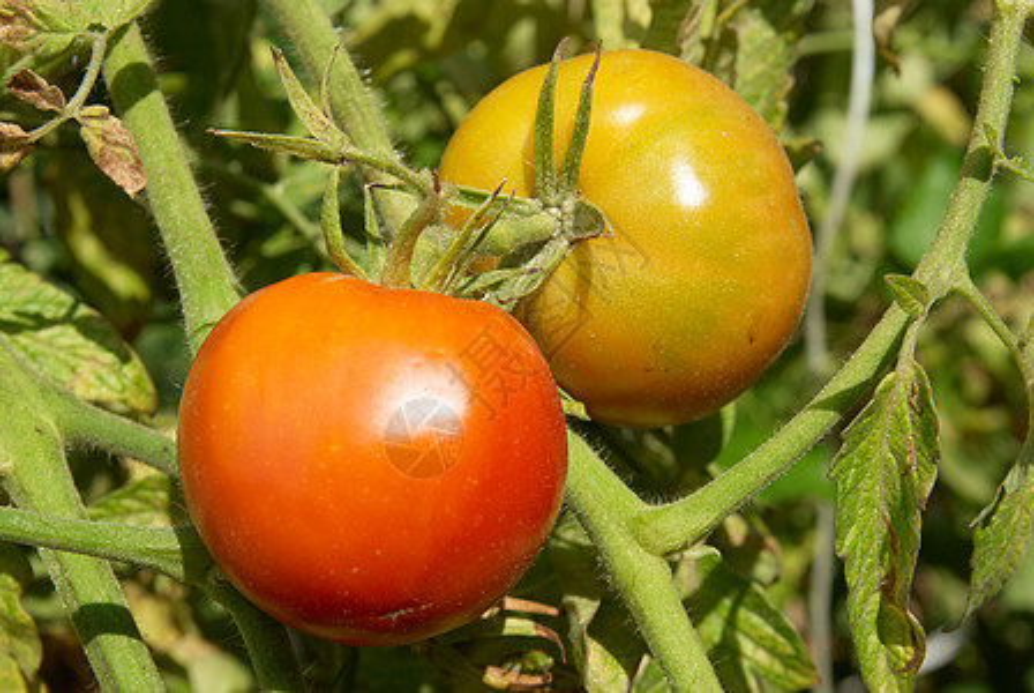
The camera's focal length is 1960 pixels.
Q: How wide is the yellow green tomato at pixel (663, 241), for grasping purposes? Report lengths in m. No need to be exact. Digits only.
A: 0.07
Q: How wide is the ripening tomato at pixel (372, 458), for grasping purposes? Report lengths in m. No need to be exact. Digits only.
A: 0.07
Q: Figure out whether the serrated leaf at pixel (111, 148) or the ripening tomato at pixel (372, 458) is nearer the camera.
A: ripening tomato
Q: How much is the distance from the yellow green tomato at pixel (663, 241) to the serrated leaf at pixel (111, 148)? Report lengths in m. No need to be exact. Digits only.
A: 0.11
